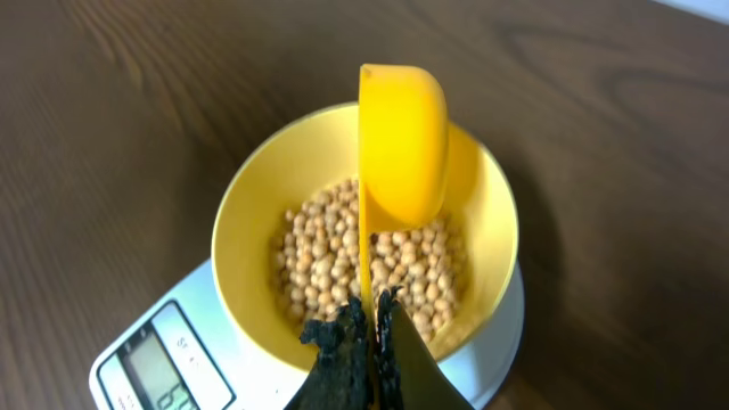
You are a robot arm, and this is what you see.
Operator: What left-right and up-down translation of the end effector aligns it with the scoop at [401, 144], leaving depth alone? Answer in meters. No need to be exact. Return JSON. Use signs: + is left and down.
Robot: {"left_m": -0.01, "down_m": -0.04}
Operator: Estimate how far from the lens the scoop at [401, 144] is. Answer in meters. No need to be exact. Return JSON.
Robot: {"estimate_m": 0.11}
